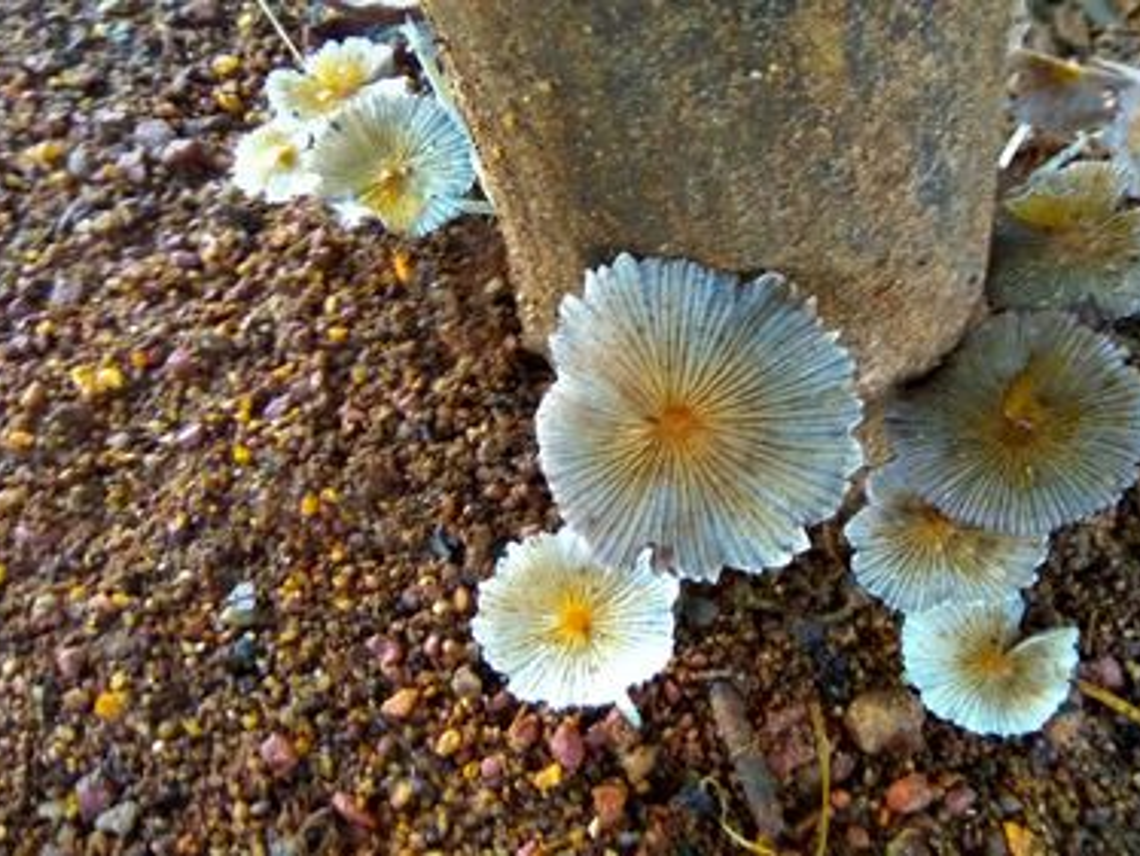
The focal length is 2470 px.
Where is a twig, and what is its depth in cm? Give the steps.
Location: (748, 760)
Edges: (717, 680), (775, 839)
Apparent size = sqrt((775 - 717)^2 + (839 - 680)^2) = 169 px
Actual size ≈ 1.5 cm
Depth = focal length * actual size / apparent size = 2470 * 1.5 / 169 = 21.9 cm
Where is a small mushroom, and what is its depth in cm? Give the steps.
Location: (696, 418)
Edges: (562, 312), (827, 516)
Apparent size = sqrt((827 - 562)^2 + (516 - 312)^2) = 334 px
Actual size ≈ 2.7 cm
Depth = focal length * actual size / apparent size = 2470 * 2.7 / 334 = 20.0 cm
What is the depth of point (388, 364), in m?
0.243
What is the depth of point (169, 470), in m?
0.239
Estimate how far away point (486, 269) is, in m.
0.247
